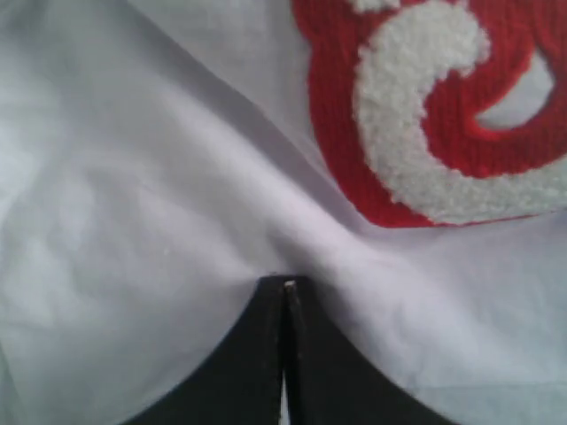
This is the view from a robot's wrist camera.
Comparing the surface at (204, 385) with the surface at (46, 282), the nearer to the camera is the surface at (204, 385).
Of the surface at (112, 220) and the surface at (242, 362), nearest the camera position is the surface at (242, 362).
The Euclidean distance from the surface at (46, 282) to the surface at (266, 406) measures 8.7 cm.
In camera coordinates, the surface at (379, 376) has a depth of 7.2 cm.
